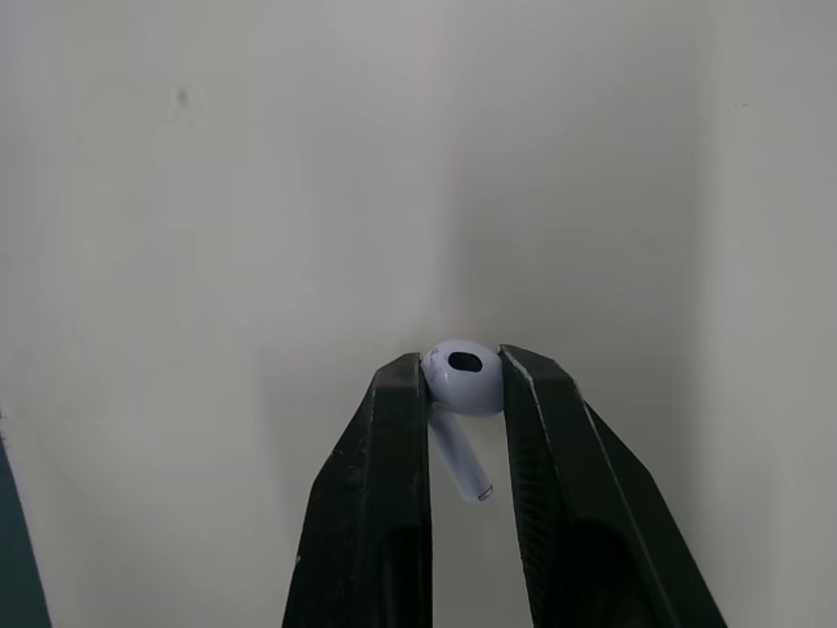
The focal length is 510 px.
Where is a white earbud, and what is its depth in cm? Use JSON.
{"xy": [463, 372], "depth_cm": 9.3}
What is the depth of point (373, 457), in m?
0.07
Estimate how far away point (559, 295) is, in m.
0.10
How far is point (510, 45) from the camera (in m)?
0.09
